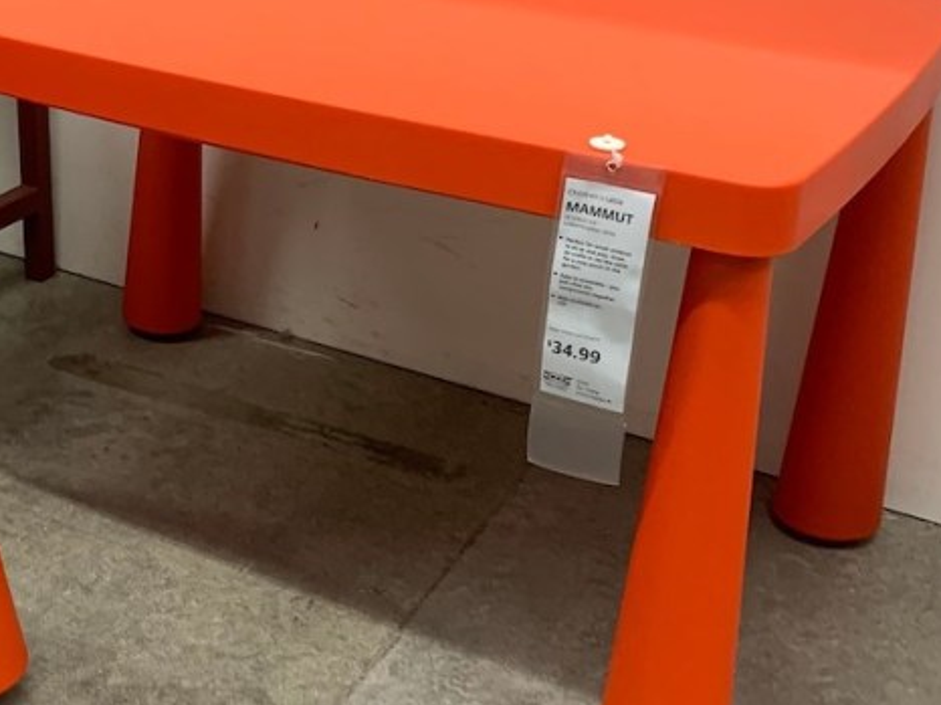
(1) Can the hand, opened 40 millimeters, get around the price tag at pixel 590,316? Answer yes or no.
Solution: No.
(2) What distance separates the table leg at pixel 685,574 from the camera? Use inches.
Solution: 67 inches.
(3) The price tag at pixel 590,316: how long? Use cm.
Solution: 23 centimeters.
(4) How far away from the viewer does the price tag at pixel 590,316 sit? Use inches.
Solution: 65 inches.
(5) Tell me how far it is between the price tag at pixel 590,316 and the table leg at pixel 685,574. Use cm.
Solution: 20 centimeters.
